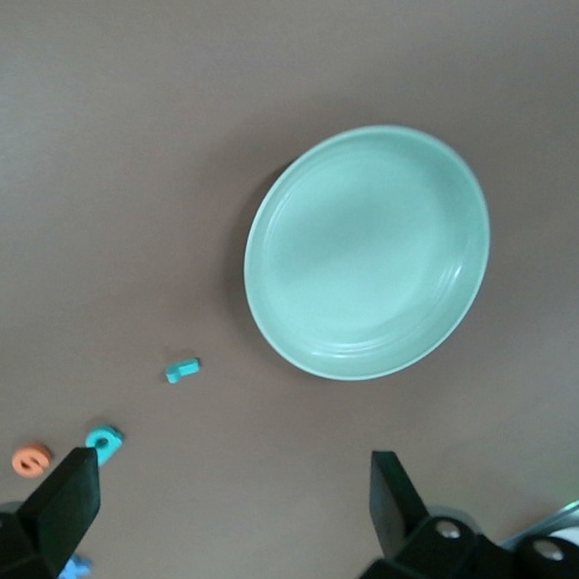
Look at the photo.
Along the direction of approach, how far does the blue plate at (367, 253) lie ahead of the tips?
8.5 in
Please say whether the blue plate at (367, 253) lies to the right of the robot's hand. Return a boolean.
true
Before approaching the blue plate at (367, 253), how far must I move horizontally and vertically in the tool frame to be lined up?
right by 3.6 in; up by 2.6 in
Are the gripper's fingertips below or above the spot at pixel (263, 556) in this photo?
above
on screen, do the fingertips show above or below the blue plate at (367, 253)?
below
